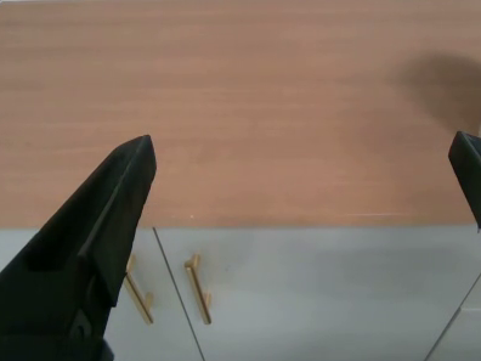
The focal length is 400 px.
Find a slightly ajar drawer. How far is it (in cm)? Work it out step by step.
Pixel: (338, 298)
Edge pixels: (183, 298), (463, 296)
Apparent span = sqrt((463 - 183)^2 + (298 - 296)^2) = 280 px
Real span ≈ 40.4 cm
Depth = focal length * real span / apparent span = 400 * 40.4 / 280 = 57.7 cm
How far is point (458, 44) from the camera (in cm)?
69.3
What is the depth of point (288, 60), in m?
0.650
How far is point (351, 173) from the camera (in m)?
0.454
